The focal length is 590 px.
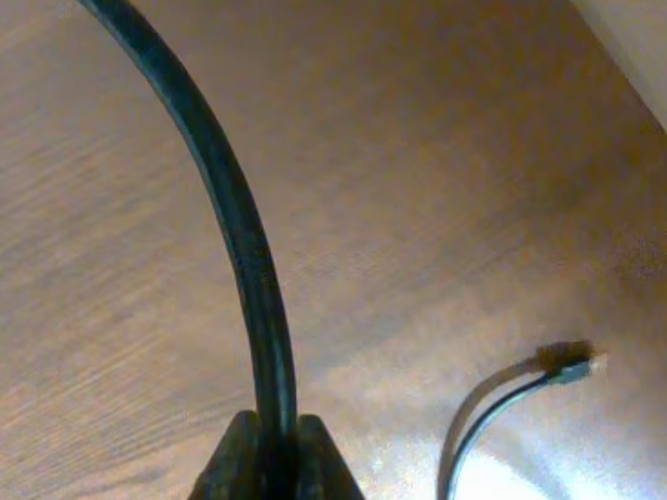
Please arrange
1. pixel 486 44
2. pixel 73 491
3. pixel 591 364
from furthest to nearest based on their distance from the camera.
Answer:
pixel 486 44, pixel 591 364, pixel 73 491

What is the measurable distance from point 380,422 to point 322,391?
38 millimetres

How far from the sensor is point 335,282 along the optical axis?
356 millimetres

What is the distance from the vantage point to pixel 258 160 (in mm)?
363

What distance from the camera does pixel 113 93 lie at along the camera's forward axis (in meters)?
0.359

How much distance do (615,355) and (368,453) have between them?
16.0 centimetres

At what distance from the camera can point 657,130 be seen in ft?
1.302

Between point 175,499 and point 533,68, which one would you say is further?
point 533,68

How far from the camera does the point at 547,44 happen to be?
0.399 meters

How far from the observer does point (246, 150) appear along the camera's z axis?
1.192 feet

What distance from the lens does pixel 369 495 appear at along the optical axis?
34.0 centimetres

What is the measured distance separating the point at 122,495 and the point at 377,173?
239 mm

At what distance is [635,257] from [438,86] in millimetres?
162

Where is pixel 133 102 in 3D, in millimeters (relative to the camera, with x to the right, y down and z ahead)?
(-127, -93, 360)

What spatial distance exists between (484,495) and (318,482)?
0.311m

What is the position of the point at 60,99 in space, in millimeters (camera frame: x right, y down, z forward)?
(-172, -95, 355)

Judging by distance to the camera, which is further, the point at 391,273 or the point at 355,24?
the point at 355,24

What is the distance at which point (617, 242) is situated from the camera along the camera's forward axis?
1.250 ft

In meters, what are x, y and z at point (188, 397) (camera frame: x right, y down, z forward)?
(-0.084, 0.084, 0.336)

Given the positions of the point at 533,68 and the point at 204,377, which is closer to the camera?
the point at 204,377

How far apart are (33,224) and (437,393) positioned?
0.853 ft

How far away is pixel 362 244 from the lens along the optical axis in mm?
362

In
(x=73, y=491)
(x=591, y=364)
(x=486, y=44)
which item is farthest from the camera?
(x=486, y=44)
